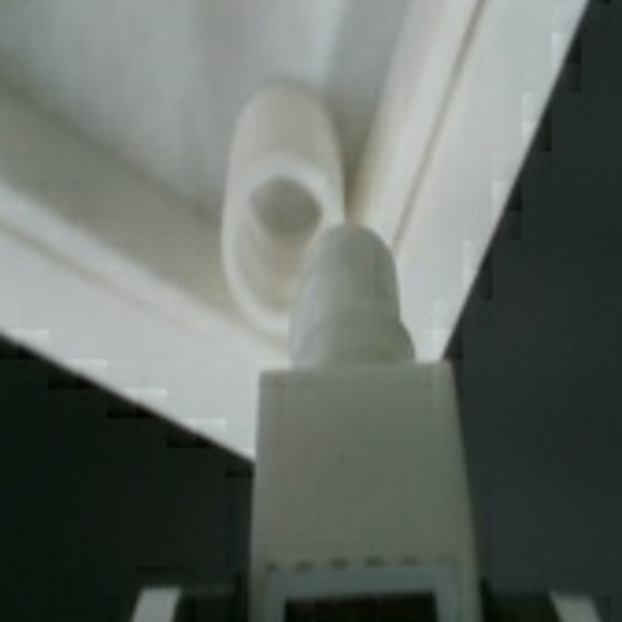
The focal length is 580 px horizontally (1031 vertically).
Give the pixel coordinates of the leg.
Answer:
(364, 435)

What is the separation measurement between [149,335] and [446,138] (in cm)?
8.4

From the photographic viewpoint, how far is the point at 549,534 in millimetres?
229

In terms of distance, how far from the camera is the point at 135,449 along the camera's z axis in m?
0.214

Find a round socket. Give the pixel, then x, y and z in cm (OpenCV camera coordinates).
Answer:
(275,205), at (-1.0, -1.7, 17.0)

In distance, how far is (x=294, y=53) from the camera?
16.2 cm

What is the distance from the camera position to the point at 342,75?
0.538 feet

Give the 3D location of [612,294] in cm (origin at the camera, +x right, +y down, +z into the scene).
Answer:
(9.9, -0.3, 19.1)

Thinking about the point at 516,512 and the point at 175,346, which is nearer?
the point at 175,346

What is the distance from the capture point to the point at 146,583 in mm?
239

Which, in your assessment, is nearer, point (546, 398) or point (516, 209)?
point (516, 209)

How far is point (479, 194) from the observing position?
147 millimetres

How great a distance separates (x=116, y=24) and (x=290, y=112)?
1.89 inches

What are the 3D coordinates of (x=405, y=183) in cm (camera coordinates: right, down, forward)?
(2.4, -1.8, 14.6)

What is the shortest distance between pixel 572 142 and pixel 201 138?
0.108 m

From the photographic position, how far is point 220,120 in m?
0.166

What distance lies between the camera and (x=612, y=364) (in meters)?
0.200

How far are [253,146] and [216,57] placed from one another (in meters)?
0.020

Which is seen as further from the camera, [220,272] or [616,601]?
[616,601]
